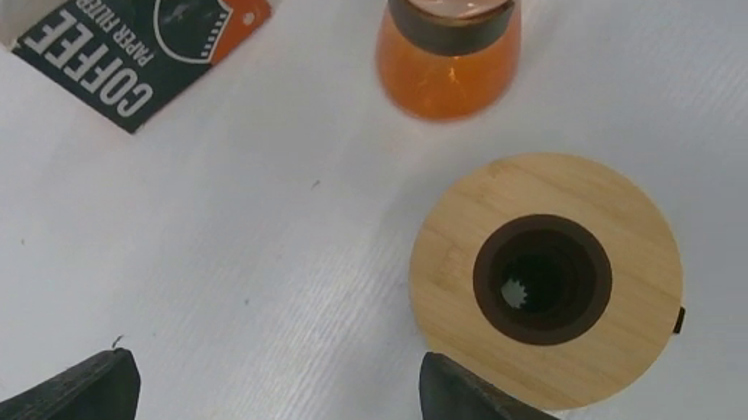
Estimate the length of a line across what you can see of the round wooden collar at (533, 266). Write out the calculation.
Actual size ≈ 11.7 cm
Edge pixels: (434, 210), (666, 341)
Size in the image = √((666 − 434)² + (341 − 210)²) = 266 px
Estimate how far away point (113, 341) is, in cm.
39.9
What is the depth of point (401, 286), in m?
0.365
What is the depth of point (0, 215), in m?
0.423
